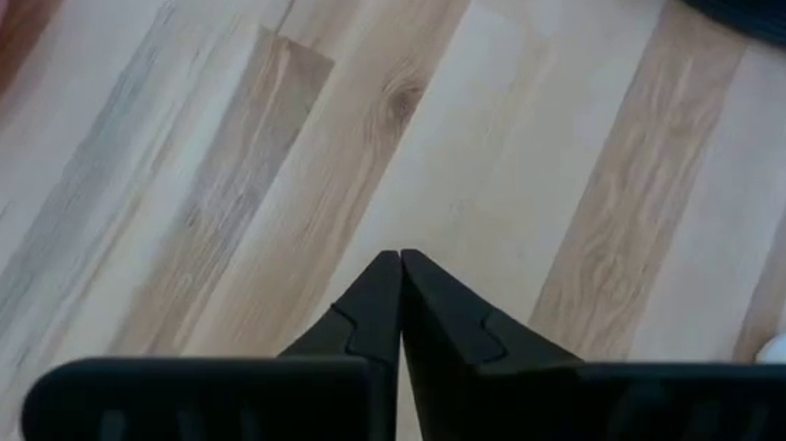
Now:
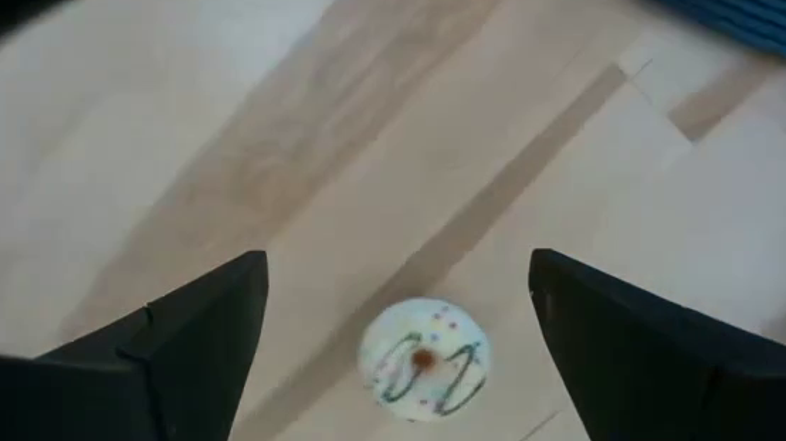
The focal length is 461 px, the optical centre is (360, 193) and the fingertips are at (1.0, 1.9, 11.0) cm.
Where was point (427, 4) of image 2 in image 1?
[679, 106]
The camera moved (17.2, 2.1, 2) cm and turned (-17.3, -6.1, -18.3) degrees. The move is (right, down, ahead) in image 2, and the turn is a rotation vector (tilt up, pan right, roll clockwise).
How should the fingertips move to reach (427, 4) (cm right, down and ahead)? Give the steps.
In image 1: (679, 106)
Lens distortion: small
Without the rotation = (679, 106) rotated by (17.3, 6.1, 18.3) degrees = (824, 73)
Parallax in x = 824 − 427 = 397 px
Pixels from centre = 824 − 360 = 464 px
Depth = (focal length × move right − pixels from centre × move ahead) / parallax = (461 × 17.2 − 464 × 2) / 397 = (7929.2 − 928) / 397 = 7001.2 / 397 = 17.6 cm
Right of the camera = (x − centre x) × depth / focal length = (427 − 360) × 17.6 / 461 = 2.6 cm
Down from the camera = (y − centre y) × depth / focal length = (4 − 193) × 17.6 / 461 = -7.2 cm
From the fingertips = (right, down, depth) − fingertips = (2.6, -7.2, 17.6) − (1.0, 1.9, 11.0) = (1.6, -9.1, 6.6) cm
Would closing now pinch that exact spot? no
